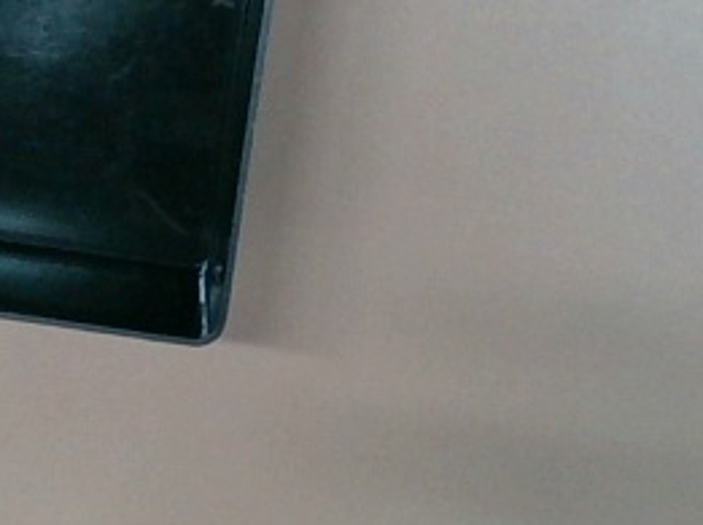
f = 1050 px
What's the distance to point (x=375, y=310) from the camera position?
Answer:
0.604 m
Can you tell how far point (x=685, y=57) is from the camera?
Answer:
0.586 m
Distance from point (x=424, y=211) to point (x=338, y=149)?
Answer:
0.059 m
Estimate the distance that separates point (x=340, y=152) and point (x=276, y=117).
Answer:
0.041 m
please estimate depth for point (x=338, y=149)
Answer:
0.579 m
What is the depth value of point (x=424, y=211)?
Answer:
0.592 m
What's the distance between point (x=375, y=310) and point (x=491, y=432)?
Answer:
0.100 m
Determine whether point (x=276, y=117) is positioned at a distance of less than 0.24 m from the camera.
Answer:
No
